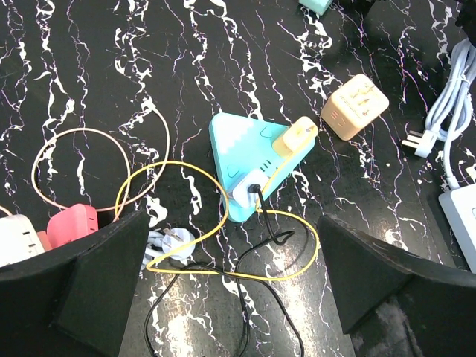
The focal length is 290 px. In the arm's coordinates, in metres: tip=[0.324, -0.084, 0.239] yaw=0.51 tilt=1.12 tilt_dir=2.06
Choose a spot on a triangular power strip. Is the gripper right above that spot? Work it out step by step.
Triangular power strip: pixel (242, 139)
Where the gripper would land: (228, 241)
Error right in the image ≈ 0.015 m
Error up in the image ≈ 0.120 m
Image right, in the arm's axes = (cos(yaw), sin(yaw)) = (cos(0.51), sin(0.51)) = (0.873, 0.488)
Image up, in the arm's axes = (-sin(yaw), cos(yaw)) = (-0.488, 0.873)
Move = error right × image right + error up × image up = 0.015 × (0.873, 0.488) + 0.120 × (-0.488, 0.873) = (-0.045, 0.112) m
Goal = tip + move = (0.324, -0.084) + (-0.045, 0.112) = (0.279, 0.028) m
Distance to move = √((-0.045)² + 0.112²) = 0.121 m
Lined up (within 0.02 m)? 0.121 ≥ 0.02, so no
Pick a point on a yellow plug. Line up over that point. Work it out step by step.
Yellow plug: pixel (300, 134)
Where the gripper would land: (228, 241)
Error right in the image ≈ 0.076 m
Error up in the image ≈ 0.113 m
Image right, in the arm's axes = (cos(yaw), sin(yaw)) = (cos(0.51), sin(0.51)) = (0.873, 0.488)
Image up, in the arm's axes = (-sin(yaw), cos(yaw)) = (-0.488, 0.873)
Move = error right × image right + error up × image up = 0.076 × (0.873, 0.488) + 0.113 × (-0.488, 0.873) = (0.011, 0.136) m
Goal = tip + move = (0.324, -0.084) + (0.011, 0.136) = (0.335, 0.052) m
Distance to move = √(0.011² + 0.136²) = 0.136 m
Lined up already (within 0.02 m)? 0.136 ≥ 0.02, so no
